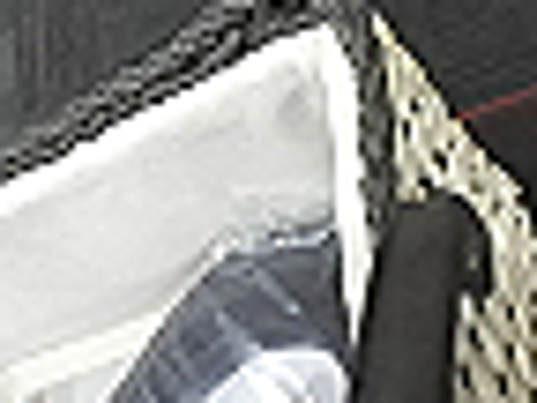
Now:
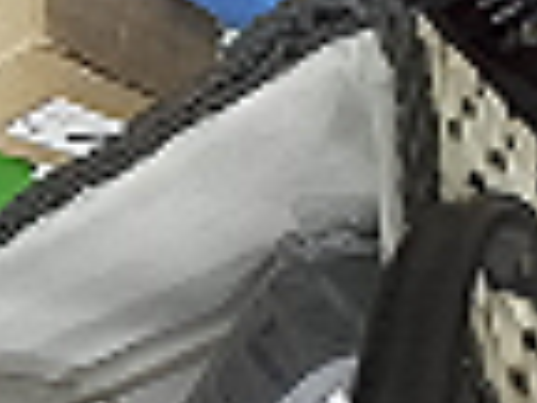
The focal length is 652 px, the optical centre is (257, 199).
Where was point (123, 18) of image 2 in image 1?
out of view
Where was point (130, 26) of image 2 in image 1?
out of view
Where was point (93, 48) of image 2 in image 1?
out of view
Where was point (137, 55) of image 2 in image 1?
out of view
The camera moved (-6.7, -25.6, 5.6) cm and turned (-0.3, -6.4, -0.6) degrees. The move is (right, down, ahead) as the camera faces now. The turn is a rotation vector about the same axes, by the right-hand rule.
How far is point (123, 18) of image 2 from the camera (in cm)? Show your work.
Match in image 1: out of view, so can't triangulate
Estimated depth: about 40.6 cm
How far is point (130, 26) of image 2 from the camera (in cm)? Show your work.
Match in image 1: out of view, so can't triangulate
Estimated depth: about 40.8 cm
